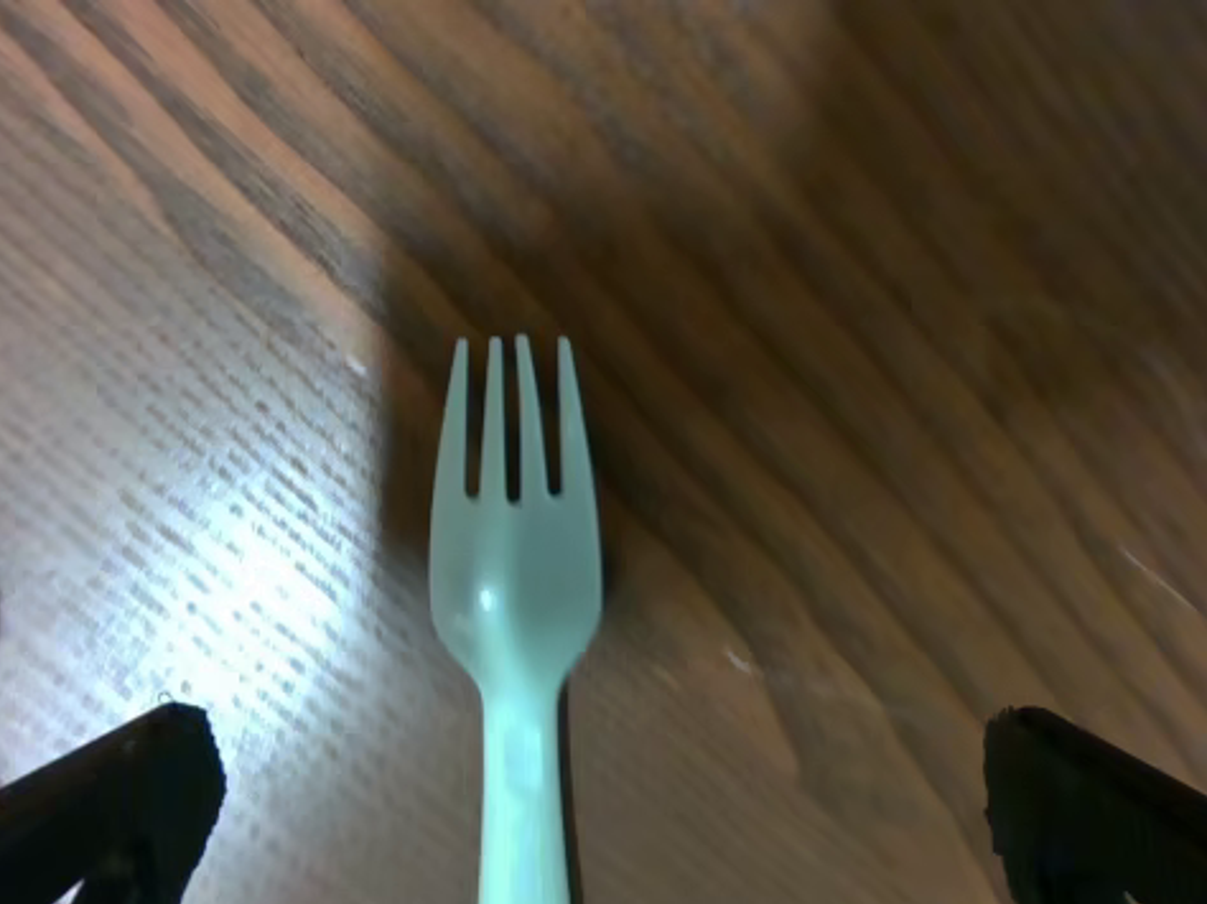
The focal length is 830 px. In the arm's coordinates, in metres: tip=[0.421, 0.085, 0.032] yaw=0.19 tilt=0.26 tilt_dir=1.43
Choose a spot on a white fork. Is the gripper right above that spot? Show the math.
White fork: at (515, 551)
Where the gripper would land: (568, 636)
Gap right in the picture ≈ -0.008 m
Gap up in the picture ≈ 0.014 m
Picture right, in the arm's axes = (cos(yaw), sin(yaw)) = (cos(0.19), sin(0.19)) = (0.982, 0.189)
Picture up, in the arm's axes = (-sin(yaw), cos(yaw)) = (-0.189, 0.982)
Move = gap right · picture right + gap up · picture up = -0.008 · (0.982, 0.189) + 0.014 · (-0.189, 0.982) = (-0.011, 0.012) m
New position = tip + move = (0.421, 0.085) + (-0.011, 0.012) = (0.410, 0.097) m
Length of the move = √((-0.011)² + 0.012²) = 0.016 m
Lined up (within 0.02 m)? 0.016 < 0.02, so yes
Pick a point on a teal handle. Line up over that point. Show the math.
Teal handle: at (525, 854)
Where the gripper would land: (568, 636)
Gap right in the picture ≈ -0.007 m
Gap up in the picture ≈ -0.046 m
Picture right, in the arm's axes = (cos(yaw), sin(yaw)) = (cos(0.19), sin(0.19)) = (0.982, 0.189)
Picture up, in the arm's axes = (-sin(yaw), cos(yaw)) = (-0.189, 0.982)
Move = gap right · picture right + gap up · picture up = -0.007 · (0.982, 0.189) + (-0.046) · (-0.189, 0.982) = (0.002, -0.046) m
New position = tip + move = (0.421, 0.085) + (0.002, -0.046) = (0.423, 0.039) m
Length of the move = √(0.002² + (-0.046)²) = 0.046 m
Already lined up (within 0.02 m)? 0.046 ≥ 0.02, so no
